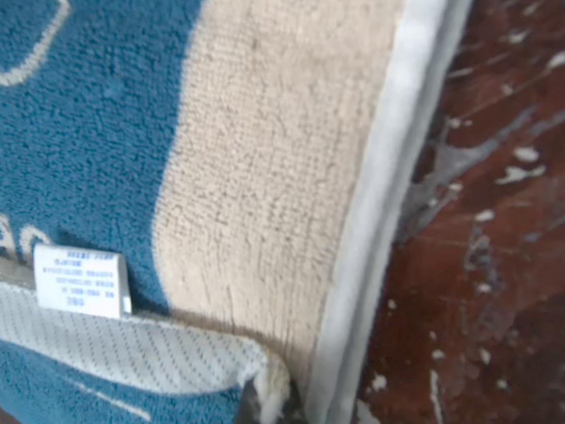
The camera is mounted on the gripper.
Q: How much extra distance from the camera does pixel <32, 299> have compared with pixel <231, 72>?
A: 37 mm
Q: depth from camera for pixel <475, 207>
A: 73 mm
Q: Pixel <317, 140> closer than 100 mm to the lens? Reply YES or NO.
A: YES
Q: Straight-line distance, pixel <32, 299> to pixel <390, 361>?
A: 113 mm
